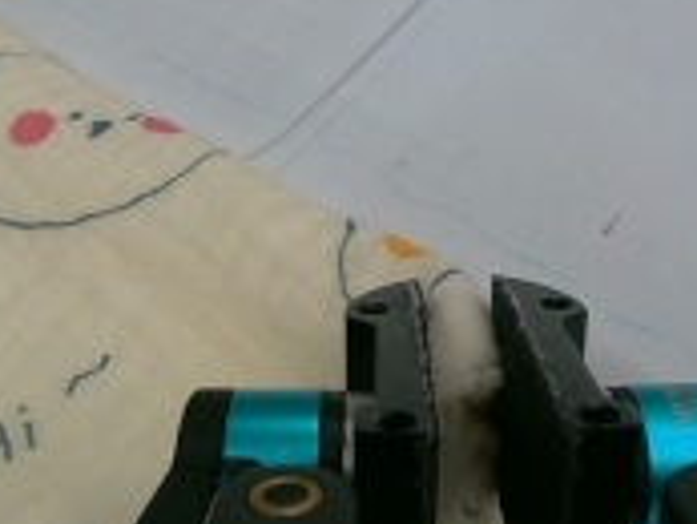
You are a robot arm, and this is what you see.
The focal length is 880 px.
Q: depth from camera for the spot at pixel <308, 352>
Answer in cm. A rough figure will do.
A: around 11 cm
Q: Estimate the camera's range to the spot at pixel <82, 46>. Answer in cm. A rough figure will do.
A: around 19 cm
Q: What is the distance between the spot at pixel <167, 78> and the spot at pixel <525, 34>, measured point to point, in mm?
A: around 71 mm
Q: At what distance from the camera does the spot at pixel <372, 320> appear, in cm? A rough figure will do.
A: around 9 cm
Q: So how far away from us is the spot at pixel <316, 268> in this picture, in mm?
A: around 113 mm
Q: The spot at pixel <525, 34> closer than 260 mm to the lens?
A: yes
